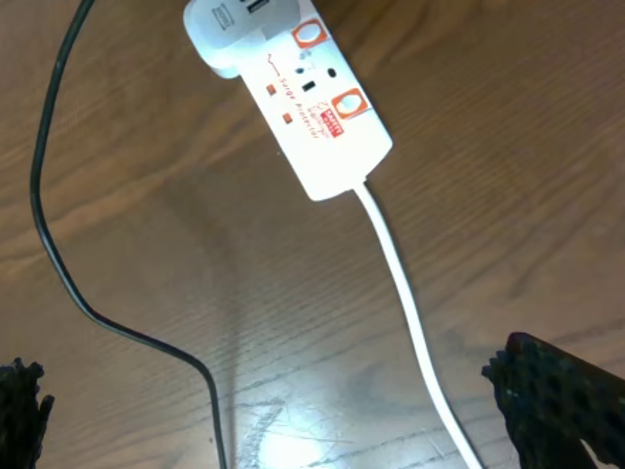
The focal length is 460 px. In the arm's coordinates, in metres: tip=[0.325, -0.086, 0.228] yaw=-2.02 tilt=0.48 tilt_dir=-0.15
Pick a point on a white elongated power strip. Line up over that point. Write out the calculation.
White elongated power strip: pixel (262, 39)
Spot straight below the gripper: (302, 279)
Gap right in the picture ~ -0.022 m
Gap up in the picture ~ 0.148 m
Picture right, in the arm's axes = (cos(yaw), sin(yaw)) = (cos(-2.02), sin(-2.02)) = (-0.434, -0.901)
Picture up, in the arm's axes = (-sin(yaw), cos(yaw)) = (0.901, -0.434)
Move = gap right * picture right + gap up * picture up = -0.022 * (-0.434, -0.901) + 0.148 * (0.901, -0.434) = (0.143, -0.044) m
New position = tip + move = (0.325, -0.086) + (0.143, -0.044) = (0.468, -0.130) m
Distance to move = sqrt(0.143**2 + (-0.044)**2) = 0.150 m
Lined up already (within 0.02 m)? 0.150 >= 0.02, so no
